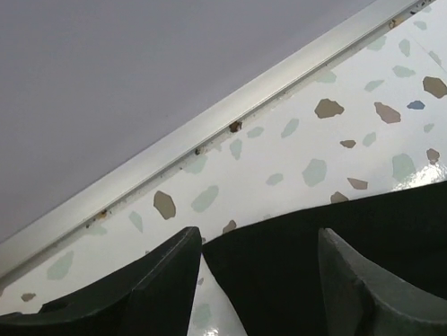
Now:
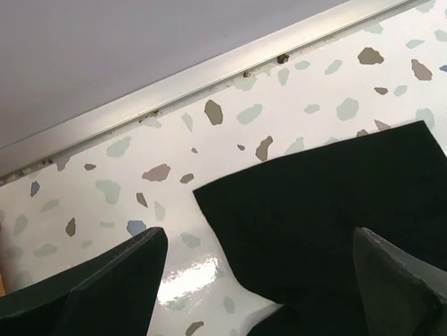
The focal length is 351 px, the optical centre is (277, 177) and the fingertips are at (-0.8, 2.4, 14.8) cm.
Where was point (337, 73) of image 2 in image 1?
[295, 133]
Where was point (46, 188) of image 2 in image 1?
out of view
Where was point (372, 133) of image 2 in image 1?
[347, 194]
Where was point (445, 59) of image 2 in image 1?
[411, 96]
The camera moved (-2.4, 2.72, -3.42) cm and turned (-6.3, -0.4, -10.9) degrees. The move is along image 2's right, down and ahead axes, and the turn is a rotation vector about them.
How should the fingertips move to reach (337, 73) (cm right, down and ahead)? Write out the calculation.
Match in image 1: (295, 133)
Lens distortion: small
With the camera's turn undone = (295, 133) rotated by (6.3, 0.4, 10.9) degrees = (310, 98)
Parallax in x = 310 − 337 = -27 px
Pixels from centre = 310 − 277 = 33 px
Depth = (focal length × move right − pixels from centre × move ahead) ÷ parallax = (351 × (-2.4) − 33 × (-3.42)) ÷ (-27) = (-842.4 − (-112.86)) ÷ (-27) = -729.54 ÷ (-27) = 27.0 cm
Right of the camera = (x − centre x) × depth ÷ focal length = (337 − 277) × 27.0 ÷ 351 = 4.6 cm
Down from the camera = (y − centre y) × depth ÷ focal length = (73 − 177) × 27.0 ÷ 351 = -8.0 cm
From the fingertips = (right, down, depth) − fingertips = (4.6, -8.0, 27.0) − (-0.8, 2.4, 14.8) = (5.4, -10.4, 12.2) cm
Between the fingers? no
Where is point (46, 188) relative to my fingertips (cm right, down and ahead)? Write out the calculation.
Match in image 1: out of view, so can't triangulate
Depth by eye ≈ 25.4 cm
Right of the camera ≈ -17.0 cm
Down from the camera ≈ 0.8 cm
From the fingertips = (right, down, depth) − fingertips = (-17.0, 0.8, 25.4) − (-0.8, 2.4, 14.8) = (-16.2, -1.6, 10.6) cm
Between the fingers? no
